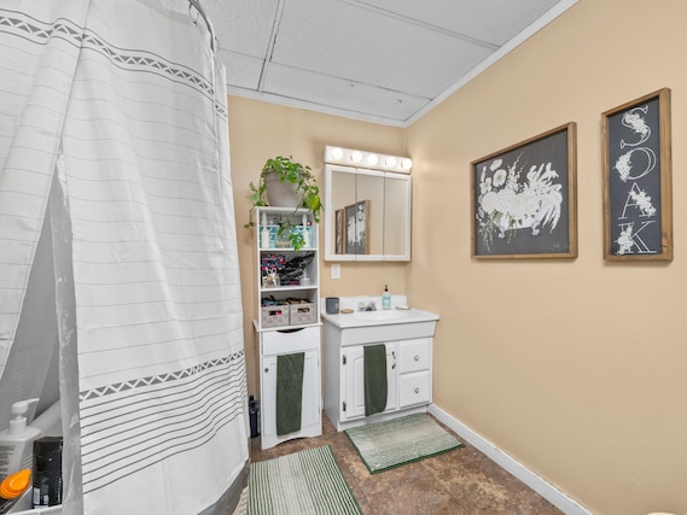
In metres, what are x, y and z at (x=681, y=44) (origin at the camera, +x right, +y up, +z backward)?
(1.24, 0.79, -1.04)

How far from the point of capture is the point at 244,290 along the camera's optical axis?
2226 mm

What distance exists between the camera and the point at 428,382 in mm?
2306

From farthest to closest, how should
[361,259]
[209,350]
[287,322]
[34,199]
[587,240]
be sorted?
[361,259]
[287,322]
[587,240]
[209,350]
[34,199]

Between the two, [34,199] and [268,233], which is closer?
[34,199]

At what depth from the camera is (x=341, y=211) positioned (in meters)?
2.44

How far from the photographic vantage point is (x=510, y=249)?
1.69 m

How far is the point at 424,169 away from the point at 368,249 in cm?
82

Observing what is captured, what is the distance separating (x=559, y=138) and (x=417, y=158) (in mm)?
1222

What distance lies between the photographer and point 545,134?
149 centimetres

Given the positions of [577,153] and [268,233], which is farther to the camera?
[268,233]

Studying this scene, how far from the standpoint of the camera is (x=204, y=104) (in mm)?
672

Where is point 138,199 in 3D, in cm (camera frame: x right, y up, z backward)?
(-38, 11, -55)

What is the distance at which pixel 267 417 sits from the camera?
6.40 ft

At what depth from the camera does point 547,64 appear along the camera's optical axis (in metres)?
1.50

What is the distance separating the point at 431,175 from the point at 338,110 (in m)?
0.95

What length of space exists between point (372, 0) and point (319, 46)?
1.40 ft

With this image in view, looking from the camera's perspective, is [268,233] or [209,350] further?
[268,233]

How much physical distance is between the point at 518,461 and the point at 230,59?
2.97m

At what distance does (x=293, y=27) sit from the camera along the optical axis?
1.60 metres

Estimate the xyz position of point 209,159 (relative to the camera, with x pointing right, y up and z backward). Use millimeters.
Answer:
(-304, 223, -675)

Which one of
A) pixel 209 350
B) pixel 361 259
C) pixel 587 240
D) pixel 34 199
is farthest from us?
pixel 361 259

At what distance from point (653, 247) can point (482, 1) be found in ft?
4.43
